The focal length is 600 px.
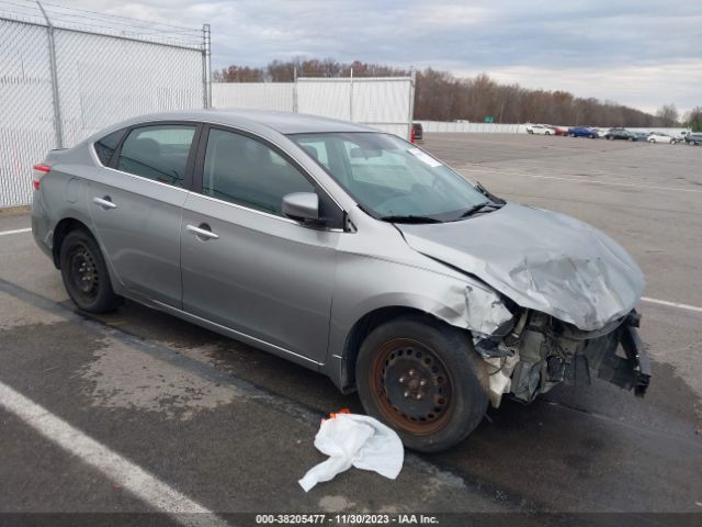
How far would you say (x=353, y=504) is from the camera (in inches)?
109

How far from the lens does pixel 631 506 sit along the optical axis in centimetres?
285

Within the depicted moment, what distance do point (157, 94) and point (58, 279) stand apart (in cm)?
687

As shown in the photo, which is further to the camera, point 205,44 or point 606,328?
point 205,44

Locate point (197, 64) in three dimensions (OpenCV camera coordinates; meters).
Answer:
(-3.14, -4.09, 12.30)

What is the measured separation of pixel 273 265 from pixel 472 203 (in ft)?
4.76

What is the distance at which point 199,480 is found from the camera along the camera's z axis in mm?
2889

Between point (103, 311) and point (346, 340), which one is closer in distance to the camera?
point (346, 340)

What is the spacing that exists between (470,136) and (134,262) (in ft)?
211

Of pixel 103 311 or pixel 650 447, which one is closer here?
pixel 650 447

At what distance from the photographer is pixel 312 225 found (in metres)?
3.36

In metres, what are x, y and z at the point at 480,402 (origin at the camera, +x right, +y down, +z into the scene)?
(0.64, 0.68, 2.94)

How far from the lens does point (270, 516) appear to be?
8.71ft

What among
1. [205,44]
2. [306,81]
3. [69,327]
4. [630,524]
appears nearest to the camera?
[630,524]

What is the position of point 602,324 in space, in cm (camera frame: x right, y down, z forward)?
(125, 30, 297)

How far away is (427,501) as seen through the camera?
2814mm

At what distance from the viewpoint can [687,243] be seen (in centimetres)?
924

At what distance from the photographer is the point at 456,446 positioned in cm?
332

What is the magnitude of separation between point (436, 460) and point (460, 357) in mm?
640

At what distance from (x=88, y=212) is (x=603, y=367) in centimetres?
377

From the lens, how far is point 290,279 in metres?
3.44

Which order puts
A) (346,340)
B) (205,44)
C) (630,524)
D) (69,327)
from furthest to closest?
1. (205,44)
2. (69,327)
3. (346,340)
4. (630,524)

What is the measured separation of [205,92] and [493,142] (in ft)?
138
